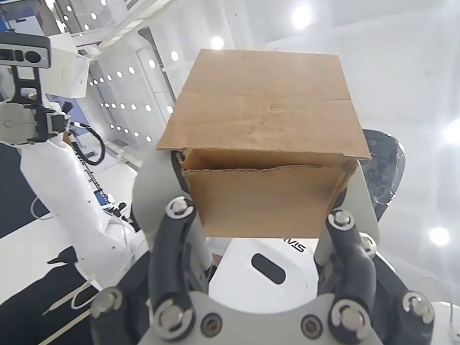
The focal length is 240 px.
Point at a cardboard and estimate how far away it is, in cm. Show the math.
Pixel: (266, 129)
Endpoints: (158, 142), (367, 146)
Size in the image = sqrt((367 - 158)**2 + (146 - 142)**2) = 209 px
Real size ~ 8.5 cm
Depth = focal length * real size / size in the image = 240 * 8.5 / 209 = 9.8 cm
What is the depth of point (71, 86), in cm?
104.5
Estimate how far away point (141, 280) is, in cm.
8.0
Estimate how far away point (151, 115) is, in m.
7.348
